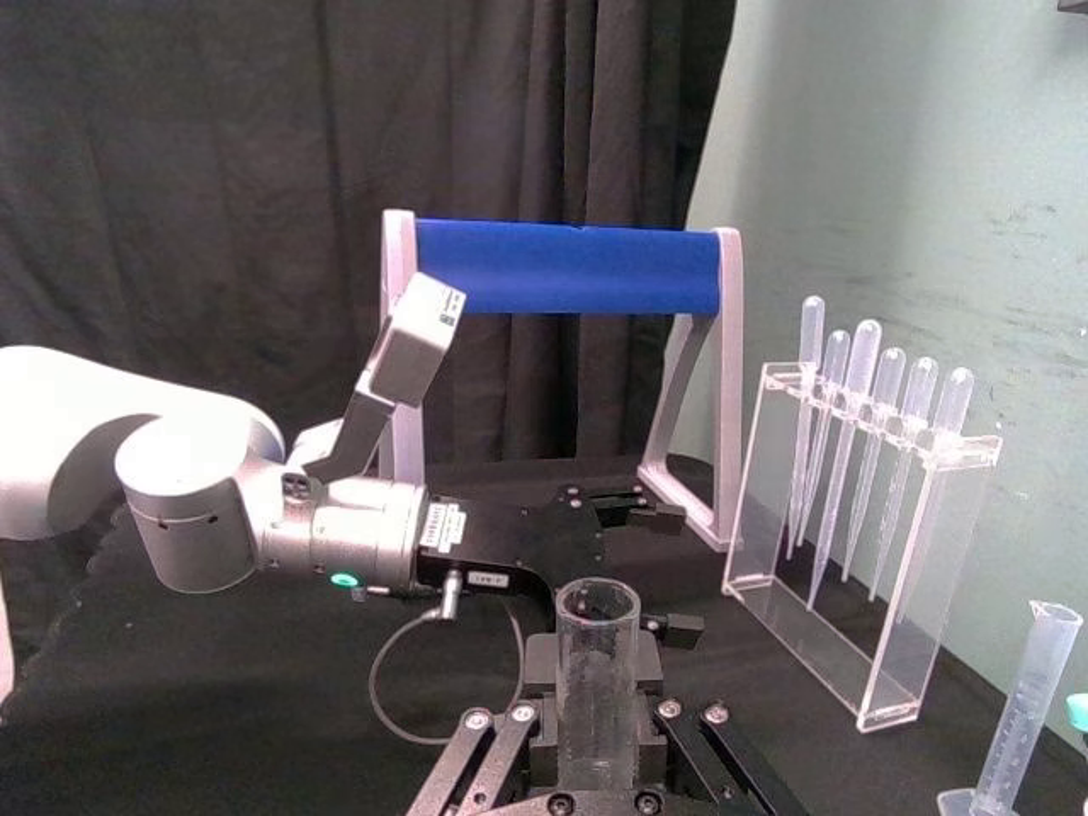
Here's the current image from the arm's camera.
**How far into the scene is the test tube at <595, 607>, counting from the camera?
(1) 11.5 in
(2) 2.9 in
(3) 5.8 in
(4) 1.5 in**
3

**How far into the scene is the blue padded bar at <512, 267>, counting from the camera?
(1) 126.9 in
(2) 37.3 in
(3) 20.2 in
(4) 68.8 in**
3

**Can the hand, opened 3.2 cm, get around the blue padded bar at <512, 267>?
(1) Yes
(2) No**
2

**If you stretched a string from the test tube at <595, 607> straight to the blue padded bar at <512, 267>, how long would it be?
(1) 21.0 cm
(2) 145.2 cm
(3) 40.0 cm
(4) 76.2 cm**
3

